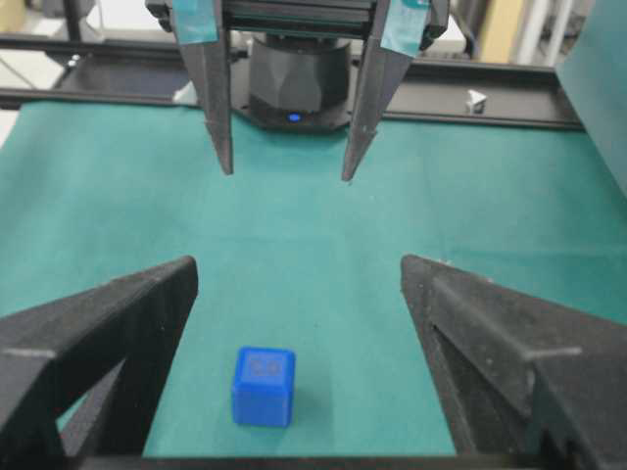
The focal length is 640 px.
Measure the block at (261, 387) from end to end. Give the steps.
Real size ≈ 5.5 cm
Endpoints: (259, 426), (265, 348)
Size in the image = √((265 − 259)² + (426 − 348)²) = 78 px
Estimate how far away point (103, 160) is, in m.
0.649
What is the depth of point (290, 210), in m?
0.619
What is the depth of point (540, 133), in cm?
77.2
